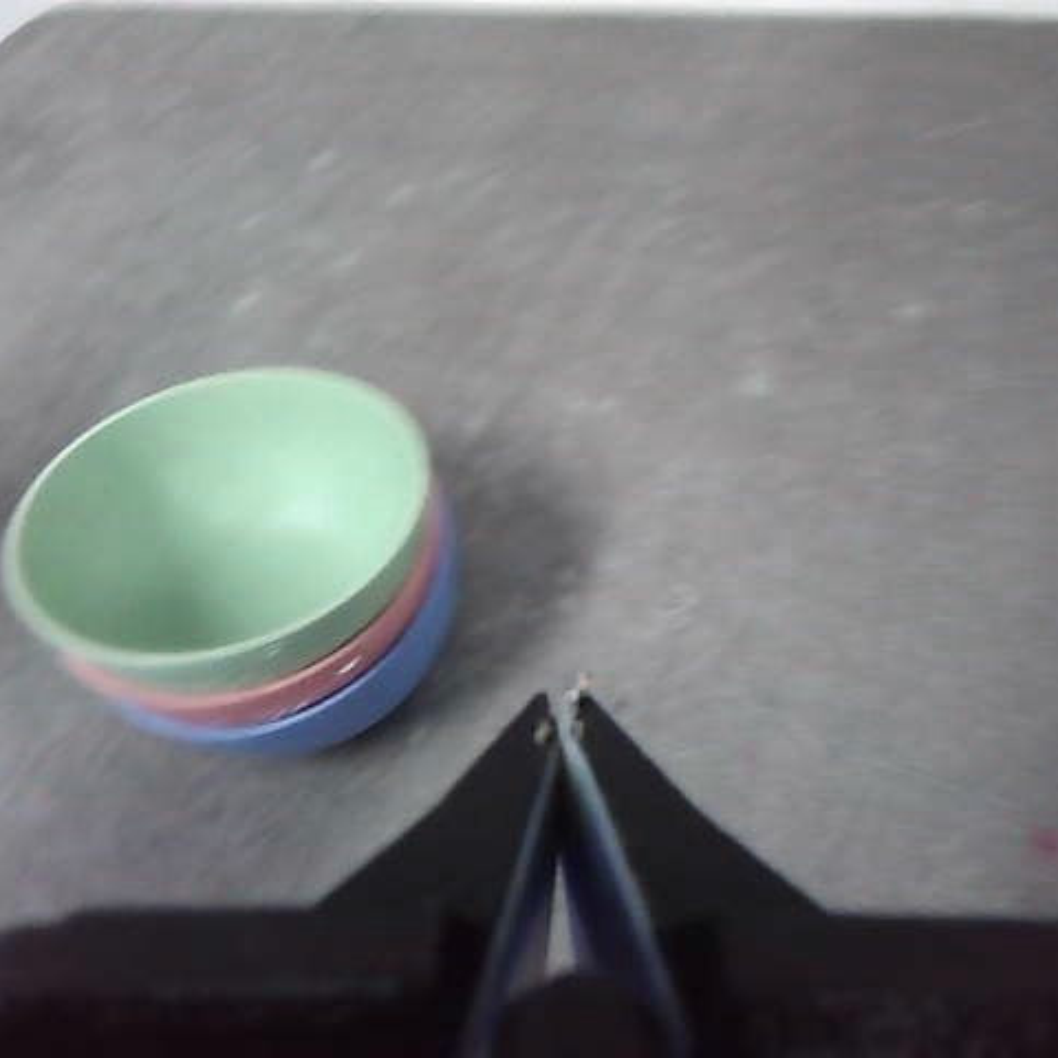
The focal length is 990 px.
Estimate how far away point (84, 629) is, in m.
0.367
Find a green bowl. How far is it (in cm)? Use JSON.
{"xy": [228, 527], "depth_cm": 44.0}
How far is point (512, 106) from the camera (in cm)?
68.7
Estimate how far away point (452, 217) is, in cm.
62.6
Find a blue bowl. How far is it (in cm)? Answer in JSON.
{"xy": [355, 706], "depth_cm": 37.0}
